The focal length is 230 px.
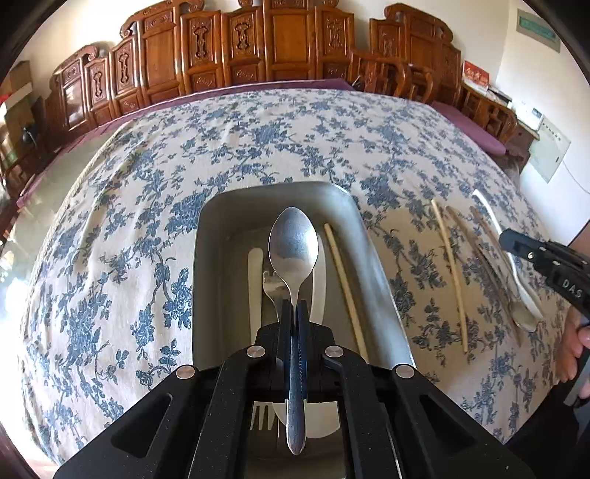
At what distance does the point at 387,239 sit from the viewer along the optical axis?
8.71 inches

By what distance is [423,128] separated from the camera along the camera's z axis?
1.351 ft

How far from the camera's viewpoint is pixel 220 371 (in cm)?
6.3

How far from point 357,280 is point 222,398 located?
0.496ft

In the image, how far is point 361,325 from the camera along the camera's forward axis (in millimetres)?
167

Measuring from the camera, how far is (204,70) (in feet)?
2.746

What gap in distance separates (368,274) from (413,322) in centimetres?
6.7

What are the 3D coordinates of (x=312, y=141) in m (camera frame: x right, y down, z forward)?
(0.029, -0.173, 0.329)

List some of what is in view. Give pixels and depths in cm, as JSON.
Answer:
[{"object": "open grey bin", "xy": [218, 287], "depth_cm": 17.7}, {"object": "metal spoon", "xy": [293, 247], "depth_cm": 13.8}, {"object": "pale chopstick", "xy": [345, 287], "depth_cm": 18.5}, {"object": "white fork", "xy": [256, 289], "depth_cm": 17.8}]

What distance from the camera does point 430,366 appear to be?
14.7 centimetres

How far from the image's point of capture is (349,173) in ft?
0.922

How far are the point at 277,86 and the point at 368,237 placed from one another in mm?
1068

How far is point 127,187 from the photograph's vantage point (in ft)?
0.890

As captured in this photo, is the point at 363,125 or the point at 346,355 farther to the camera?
the point at 363,125

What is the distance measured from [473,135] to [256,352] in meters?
1.174

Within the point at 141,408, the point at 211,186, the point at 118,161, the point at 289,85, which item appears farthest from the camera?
the point at 289,85

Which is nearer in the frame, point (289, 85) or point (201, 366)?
point (201, 366)

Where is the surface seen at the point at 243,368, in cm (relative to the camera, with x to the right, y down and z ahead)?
(-1.6, 3.8, 6.5)
